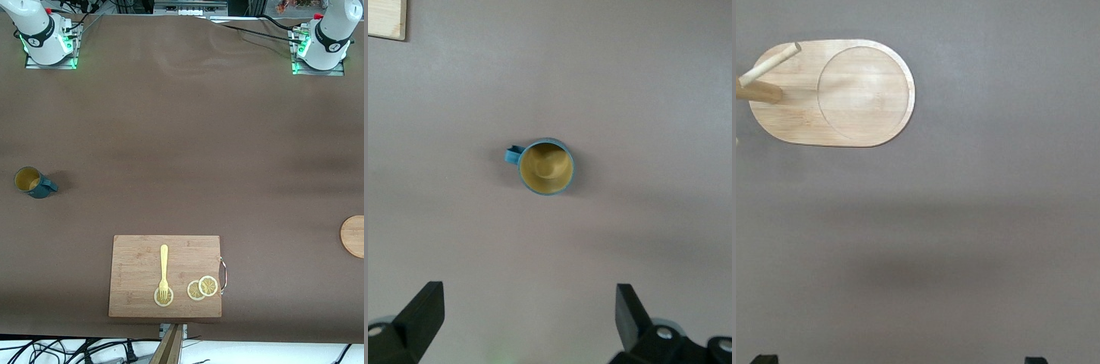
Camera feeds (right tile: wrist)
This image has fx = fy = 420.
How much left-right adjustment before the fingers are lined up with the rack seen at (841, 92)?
Should be 10.4cm left.
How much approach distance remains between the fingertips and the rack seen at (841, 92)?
I'd say 38.7cm.
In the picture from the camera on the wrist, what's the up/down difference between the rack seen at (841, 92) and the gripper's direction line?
17.5cm up in the wrist view.
